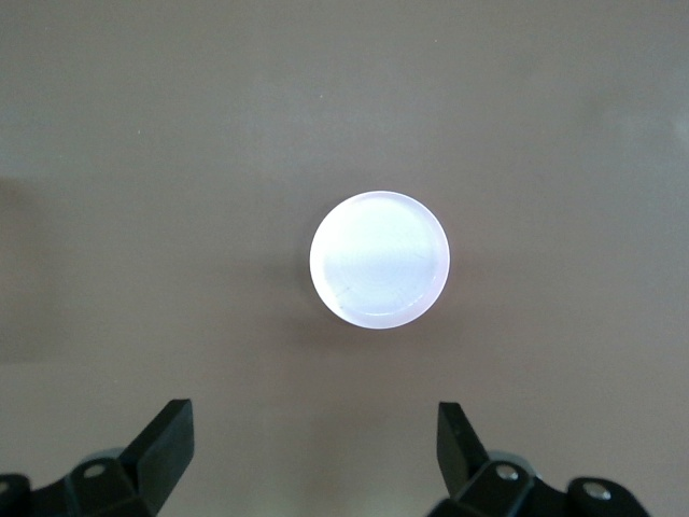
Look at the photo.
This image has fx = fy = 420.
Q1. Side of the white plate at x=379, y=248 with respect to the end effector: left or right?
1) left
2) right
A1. 2

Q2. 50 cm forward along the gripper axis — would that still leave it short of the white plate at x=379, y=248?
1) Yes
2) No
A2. 2

